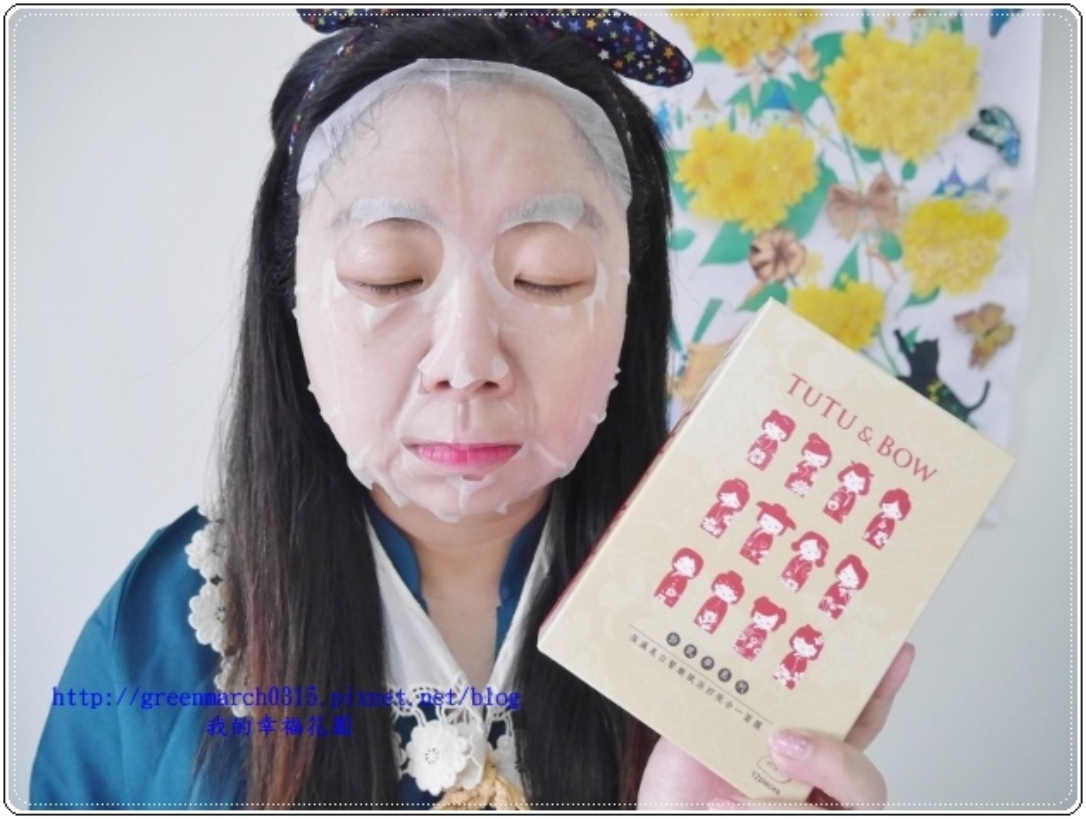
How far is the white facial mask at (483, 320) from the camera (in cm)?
36.0
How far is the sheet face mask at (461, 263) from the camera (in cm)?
36.0
